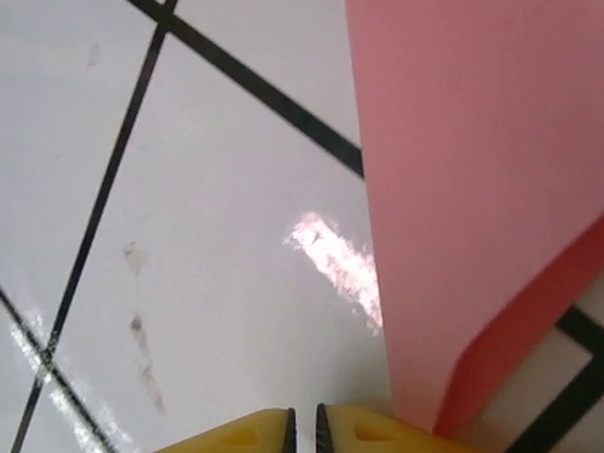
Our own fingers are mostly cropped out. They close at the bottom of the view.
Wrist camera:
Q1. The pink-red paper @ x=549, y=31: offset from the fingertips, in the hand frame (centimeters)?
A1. I'd say 3.1 centimeters right, 6.3 centimeters up and 0.8 centimeters forward.

